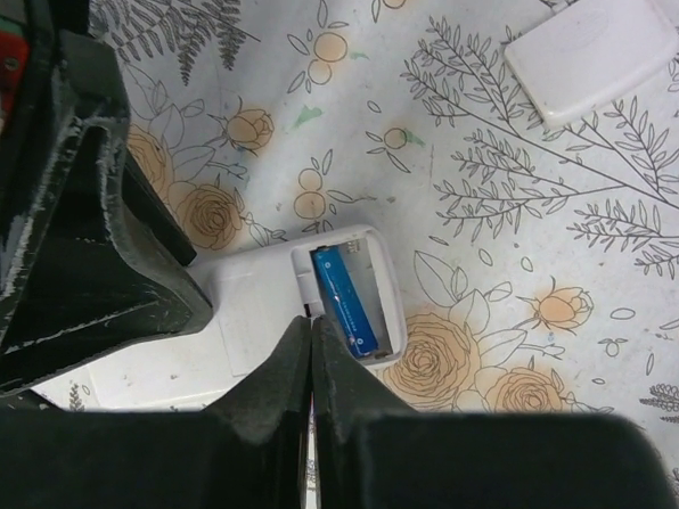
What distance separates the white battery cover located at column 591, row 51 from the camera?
17.6 centimeters.
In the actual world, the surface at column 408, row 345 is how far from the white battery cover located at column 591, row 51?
12.5 centimeters.
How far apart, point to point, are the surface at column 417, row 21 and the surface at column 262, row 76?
6.2 centimeters.
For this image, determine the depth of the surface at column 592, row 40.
17.6 centimeters.
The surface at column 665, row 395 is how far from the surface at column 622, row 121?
10.4 centimeters.
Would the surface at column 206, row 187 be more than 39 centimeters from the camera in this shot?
No.
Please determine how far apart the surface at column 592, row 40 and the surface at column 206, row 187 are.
15.2 centimeters.
